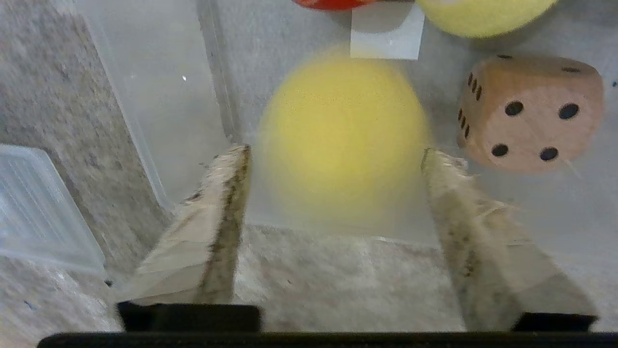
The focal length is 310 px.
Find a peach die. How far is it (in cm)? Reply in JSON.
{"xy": [530, 111], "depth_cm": 14.5}
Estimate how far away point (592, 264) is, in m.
0.237
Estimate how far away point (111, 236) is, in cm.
37.3
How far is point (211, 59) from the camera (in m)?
0.225
